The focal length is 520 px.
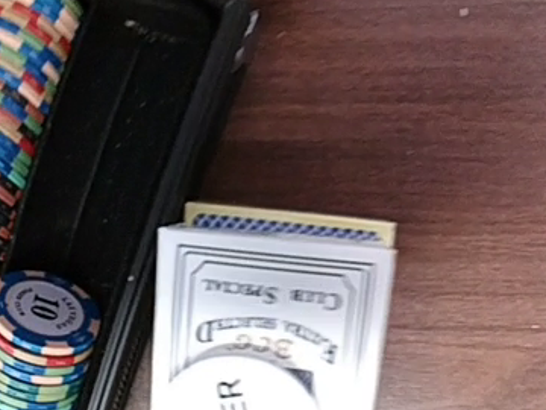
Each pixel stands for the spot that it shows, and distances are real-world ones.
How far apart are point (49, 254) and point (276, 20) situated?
11.7cm

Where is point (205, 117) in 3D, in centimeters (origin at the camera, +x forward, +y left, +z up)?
(14.8, 2.0, 2.6)

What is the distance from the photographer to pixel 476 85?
167mm

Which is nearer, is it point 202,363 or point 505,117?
point 202,363

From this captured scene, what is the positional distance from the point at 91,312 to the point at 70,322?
0.011 m

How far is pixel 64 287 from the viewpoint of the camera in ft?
0.561

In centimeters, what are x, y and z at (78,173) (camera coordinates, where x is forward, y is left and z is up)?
(17.3, 6.9, 1.1)

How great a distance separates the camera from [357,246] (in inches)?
5.33

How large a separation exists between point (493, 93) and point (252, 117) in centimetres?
8.5

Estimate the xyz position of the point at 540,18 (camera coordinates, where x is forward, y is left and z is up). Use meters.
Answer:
(0.164, -0.099, 0.068)

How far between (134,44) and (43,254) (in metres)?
0.082

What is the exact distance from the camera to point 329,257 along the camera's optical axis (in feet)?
0.445

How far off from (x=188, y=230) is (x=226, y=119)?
0.050m

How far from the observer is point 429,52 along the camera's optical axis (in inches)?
6.65

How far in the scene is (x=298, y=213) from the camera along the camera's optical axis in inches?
6.23

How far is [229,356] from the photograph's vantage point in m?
0.138

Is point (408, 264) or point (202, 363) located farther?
point (408, 264)

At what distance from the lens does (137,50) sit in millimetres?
173

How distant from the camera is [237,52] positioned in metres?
0.153

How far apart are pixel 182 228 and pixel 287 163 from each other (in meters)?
0.049
